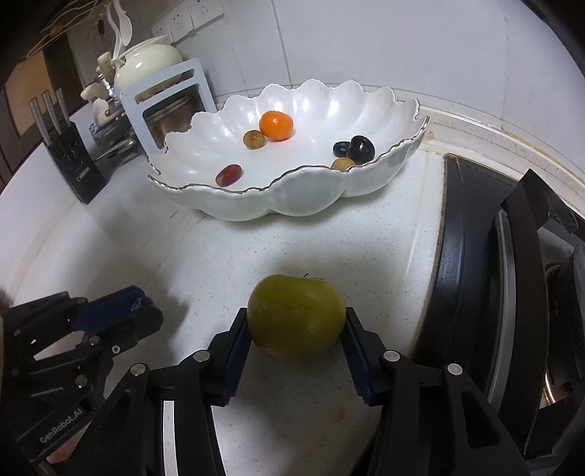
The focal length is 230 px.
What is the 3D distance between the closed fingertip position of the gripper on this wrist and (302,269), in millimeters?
35

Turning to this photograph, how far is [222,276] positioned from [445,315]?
0.155m

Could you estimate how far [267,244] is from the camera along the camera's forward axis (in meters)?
0.174

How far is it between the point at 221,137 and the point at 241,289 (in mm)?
225

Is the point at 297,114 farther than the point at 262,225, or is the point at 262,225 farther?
the point at 297,114

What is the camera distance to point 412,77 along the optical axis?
0.206 metres

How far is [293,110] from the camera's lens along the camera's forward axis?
0.928 feet

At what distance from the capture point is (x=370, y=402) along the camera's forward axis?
0.063 metres

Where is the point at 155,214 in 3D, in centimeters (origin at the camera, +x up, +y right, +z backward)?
(4.5, -17.4, -23.8)

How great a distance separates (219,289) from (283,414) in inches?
3.77

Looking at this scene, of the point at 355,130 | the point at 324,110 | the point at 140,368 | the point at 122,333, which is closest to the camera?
the point at 140,368

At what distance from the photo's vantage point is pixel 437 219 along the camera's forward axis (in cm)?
16.0

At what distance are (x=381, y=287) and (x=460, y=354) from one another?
68mm

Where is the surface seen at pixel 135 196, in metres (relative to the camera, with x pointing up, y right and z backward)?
(0.089, -0.261, -0.291)

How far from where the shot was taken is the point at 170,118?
0.327 meters

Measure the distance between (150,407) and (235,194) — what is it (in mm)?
109

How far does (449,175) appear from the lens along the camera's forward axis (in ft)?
0.611

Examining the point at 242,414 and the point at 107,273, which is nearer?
the point at 242,414

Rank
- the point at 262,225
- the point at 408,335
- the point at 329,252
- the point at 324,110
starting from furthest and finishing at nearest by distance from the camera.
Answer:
1. the point at 324,110
2. the point at 262,225
3. the point at 329,252
4. the point at 408,335

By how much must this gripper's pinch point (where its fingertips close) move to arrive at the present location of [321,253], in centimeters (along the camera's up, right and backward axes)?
(3.5, 1.7, -3.1)

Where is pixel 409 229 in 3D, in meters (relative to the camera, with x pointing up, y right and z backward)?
(0.017, 0.088, -0.159)

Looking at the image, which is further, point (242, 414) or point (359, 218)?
point (359, 218)

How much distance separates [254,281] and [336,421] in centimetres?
10.5

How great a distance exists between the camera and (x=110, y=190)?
14.03 inches

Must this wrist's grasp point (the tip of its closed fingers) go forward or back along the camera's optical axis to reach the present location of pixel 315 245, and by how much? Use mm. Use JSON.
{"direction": "forward", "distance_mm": 35}

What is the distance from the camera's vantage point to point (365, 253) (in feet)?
0.502

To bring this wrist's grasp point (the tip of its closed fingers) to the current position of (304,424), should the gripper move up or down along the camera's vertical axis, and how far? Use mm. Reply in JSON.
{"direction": "down", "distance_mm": 54}
